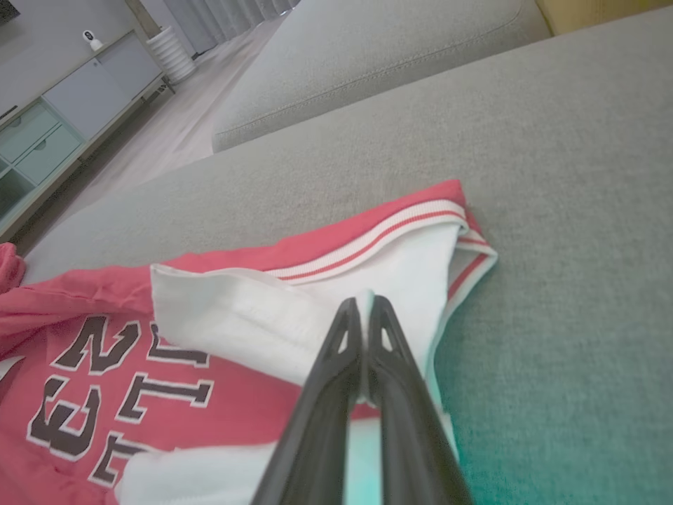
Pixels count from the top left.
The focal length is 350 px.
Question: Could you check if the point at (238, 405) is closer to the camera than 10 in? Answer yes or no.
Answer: Yes.

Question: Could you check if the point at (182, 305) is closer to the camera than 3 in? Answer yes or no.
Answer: No.

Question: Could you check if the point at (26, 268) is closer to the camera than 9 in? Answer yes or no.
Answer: No.

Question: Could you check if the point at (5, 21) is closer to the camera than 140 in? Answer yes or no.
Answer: Yes.

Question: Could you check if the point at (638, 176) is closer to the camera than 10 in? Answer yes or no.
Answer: Yes.

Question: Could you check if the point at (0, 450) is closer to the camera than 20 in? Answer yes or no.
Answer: Yes.

